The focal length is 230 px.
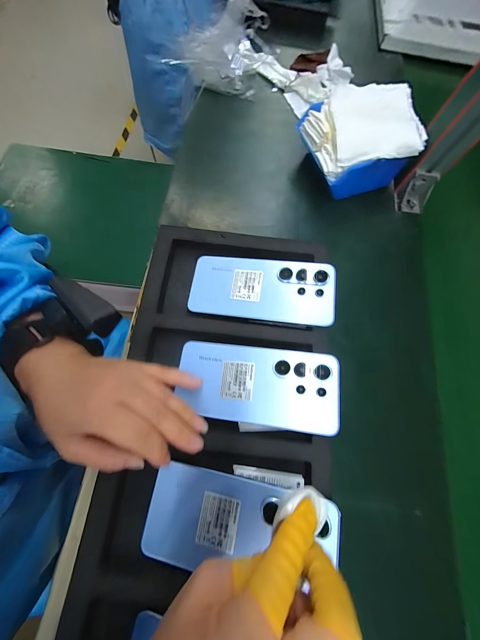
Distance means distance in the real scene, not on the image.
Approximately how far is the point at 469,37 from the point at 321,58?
0.371 metres

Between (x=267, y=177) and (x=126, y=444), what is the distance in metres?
0.398

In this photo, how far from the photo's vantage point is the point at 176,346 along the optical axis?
0.873ft

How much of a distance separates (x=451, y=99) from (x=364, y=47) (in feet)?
1.228

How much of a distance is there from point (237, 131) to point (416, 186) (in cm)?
29.8

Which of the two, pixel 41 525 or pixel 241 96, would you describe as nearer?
pixel 41 525

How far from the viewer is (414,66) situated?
1.590ft

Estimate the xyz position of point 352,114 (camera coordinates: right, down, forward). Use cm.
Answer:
(14.8, -26.9, 29.7)

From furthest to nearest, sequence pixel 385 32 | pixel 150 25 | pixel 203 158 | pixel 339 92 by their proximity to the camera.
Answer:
pixel 150 25 → pixel 385 32 → pixel 203 158 → pixel 339 92

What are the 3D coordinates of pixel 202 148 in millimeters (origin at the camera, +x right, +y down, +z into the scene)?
(-60, -277, 367)

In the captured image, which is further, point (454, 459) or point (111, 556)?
point (454, 459)

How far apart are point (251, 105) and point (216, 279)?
1.183ft

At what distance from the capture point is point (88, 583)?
19.3 cm

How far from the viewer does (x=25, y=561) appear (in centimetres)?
17.4

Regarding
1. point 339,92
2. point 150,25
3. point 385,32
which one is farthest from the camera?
point 150,25

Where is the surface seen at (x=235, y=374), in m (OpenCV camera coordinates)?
(-0.005, 0.059, 0.243)

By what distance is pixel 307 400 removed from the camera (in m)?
0.229

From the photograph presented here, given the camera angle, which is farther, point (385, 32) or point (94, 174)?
point (94, 174)

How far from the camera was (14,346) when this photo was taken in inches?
7.55

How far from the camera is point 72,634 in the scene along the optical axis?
180 millimetres

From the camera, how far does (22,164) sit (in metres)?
0.639

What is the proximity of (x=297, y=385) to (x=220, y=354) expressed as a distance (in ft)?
0.286

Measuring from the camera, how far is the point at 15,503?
159 mm
